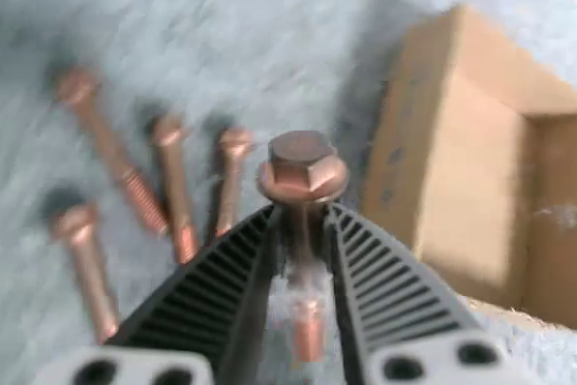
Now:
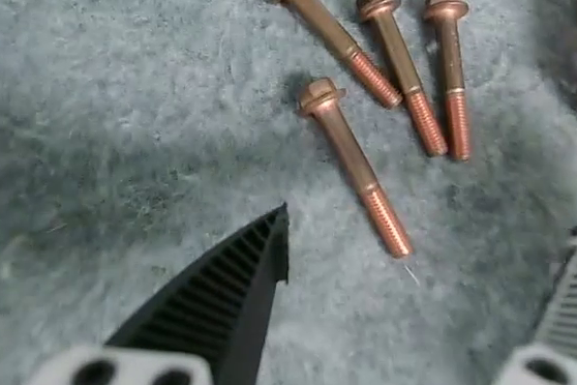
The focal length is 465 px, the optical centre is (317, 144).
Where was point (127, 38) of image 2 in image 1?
out of view
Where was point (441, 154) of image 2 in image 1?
hidden
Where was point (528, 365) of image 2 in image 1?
on the gripper
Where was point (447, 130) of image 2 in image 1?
hidden
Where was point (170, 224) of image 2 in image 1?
out of view
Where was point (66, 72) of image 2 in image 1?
out of view
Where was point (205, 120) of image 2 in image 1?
out of view
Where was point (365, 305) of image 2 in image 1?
out of view
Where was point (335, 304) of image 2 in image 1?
out of view
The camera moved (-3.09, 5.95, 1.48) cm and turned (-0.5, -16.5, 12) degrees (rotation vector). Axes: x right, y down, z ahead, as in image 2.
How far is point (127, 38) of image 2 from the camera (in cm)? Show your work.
In image 1: out of view, so can't triangulate
Depth ~ 17.9 cm
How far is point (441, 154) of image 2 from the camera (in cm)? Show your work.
In image 1: hidden, so can't triangulate
Depth ~ 19.5 cm
